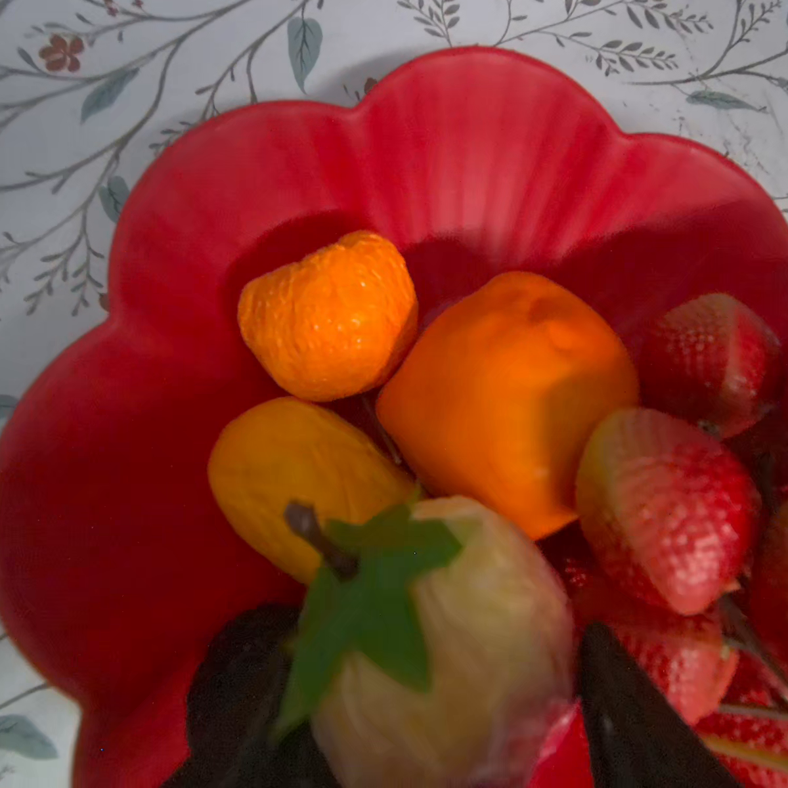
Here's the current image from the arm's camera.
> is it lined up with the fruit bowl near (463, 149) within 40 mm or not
no
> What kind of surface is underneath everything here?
It is a pale surface printed with branches, leaves and flowers.
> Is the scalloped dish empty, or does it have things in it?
It has things in it
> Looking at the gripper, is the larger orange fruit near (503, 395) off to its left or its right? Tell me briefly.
Right.
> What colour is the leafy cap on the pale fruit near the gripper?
Green
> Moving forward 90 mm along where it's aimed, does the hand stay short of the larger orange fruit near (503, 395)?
no
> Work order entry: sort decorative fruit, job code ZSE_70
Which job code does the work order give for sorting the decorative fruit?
The job code is ZSE_70.
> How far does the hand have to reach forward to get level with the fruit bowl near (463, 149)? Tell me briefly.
About 111 mm along the axis.
